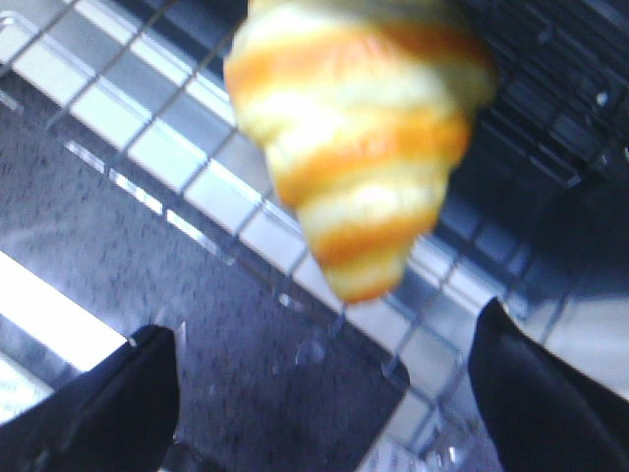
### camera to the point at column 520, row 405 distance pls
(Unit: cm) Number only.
9.1

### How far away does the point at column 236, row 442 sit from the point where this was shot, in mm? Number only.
217

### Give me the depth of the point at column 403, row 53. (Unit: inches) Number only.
5.5

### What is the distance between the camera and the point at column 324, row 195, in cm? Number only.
14.9

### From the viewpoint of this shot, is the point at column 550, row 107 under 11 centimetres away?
No.

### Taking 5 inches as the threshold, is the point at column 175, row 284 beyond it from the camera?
Yes.

